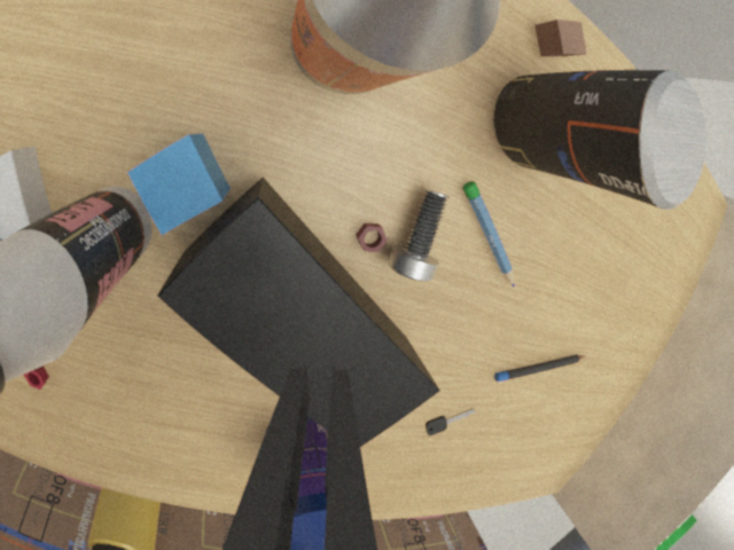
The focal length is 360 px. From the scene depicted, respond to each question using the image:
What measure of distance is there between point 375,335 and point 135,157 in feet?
0.548

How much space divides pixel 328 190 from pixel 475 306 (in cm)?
14.3

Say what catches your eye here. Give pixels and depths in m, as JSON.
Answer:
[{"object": "block", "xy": [180, 181], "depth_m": 0.152}, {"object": "can", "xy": [607, 131], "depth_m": 0.125}, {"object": "box", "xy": [295, 313], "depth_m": 0.163}, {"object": "nut", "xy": [373, 245], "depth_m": 0.223}, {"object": "bottle", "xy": [64, 274], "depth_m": 0.095}, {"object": "pencil", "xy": [489, 228], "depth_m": 0.235}]

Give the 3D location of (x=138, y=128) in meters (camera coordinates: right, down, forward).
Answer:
(-0.129, -0.082, 0.164)

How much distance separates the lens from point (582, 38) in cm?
17.8

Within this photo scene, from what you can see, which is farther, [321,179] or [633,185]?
[321,179]

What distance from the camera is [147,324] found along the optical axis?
0.210 meters

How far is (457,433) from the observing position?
330 mm

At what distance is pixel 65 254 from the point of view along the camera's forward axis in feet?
0.325

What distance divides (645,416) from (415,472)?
14.58 inches

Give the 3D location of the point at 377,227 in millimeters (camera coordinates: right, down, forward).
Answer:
(7, -28, 216)

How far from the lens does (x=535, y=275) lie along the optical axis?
274 mm

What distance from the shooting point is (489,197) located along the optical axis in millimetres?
236

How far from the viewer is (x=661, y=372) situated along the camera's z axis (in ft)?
1.312

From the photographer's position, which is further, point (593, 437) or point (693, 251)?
point (593, 437)

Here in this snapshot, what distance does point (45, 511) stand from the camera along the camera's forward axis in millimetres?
320

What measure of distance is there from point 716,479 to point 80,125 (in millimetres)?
726

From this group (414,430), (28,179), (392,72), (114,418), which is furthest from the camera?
(414,430)
